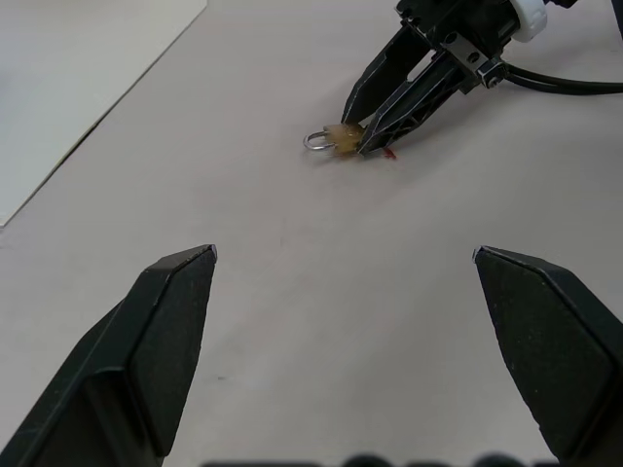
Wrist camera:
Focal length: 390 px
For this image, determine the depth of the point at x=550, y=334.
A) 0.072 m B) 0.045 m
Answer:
A) 0.072 m
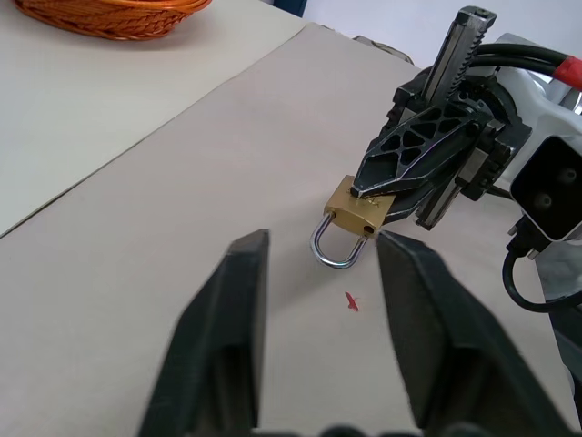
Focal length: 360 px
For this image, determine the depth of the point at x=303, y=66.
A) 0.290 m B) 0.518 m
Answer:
B) 0.518 m
